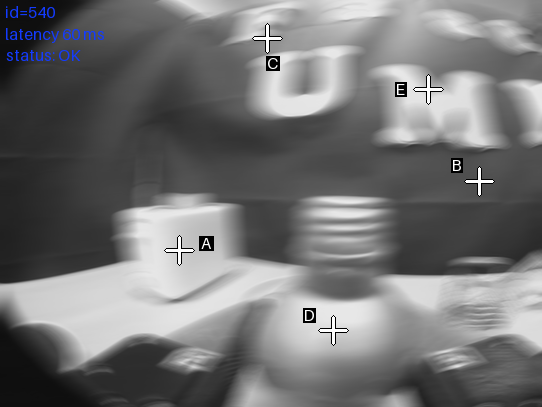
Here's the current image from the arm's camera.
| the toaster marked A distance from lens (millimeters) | 353 |
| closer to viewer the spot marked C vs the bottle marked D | bottle marked D |
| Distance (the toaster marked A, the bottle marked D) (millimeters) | 337 |
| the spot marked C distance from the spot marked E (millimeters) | 631 |
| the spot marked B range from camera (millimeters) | 412 |
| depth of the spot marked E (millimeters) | 467 |
